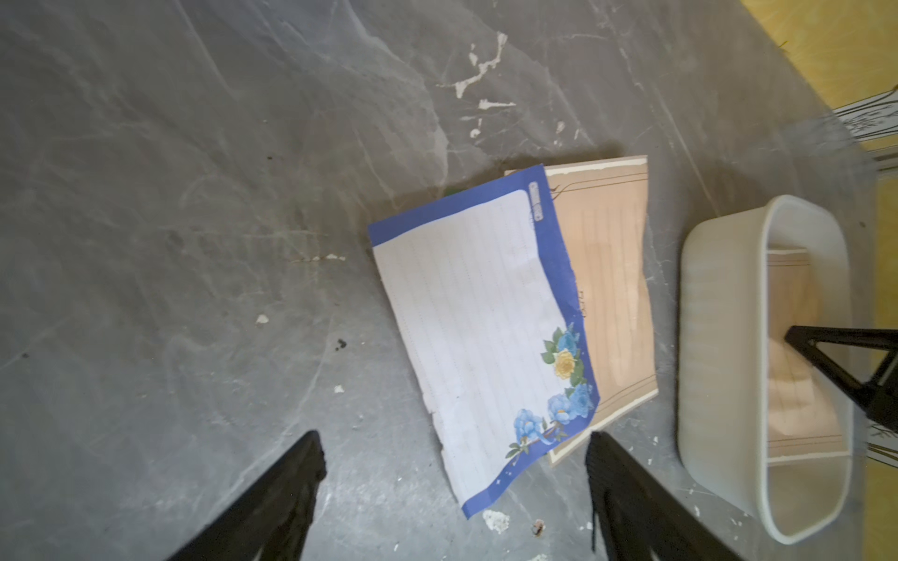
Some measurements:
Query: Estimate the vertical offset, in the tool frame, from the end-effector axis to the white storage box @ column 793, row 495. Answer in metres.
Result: down by 0.197
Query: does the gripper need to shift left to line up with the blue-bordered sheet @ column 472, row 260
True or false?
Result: False.
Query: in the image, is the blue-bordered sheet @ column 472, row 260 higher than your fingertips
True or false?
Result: True.
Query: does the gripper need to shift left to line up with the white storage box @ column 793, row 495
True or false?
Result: False.
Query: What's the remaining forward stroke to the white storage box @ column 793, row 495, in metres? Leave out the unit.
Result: 0.097
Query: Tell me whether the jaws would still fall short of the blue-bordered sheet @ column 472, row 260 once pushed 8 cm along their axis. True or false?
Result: True.
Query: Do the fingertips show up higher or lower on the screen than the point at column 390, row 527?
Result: Higher.
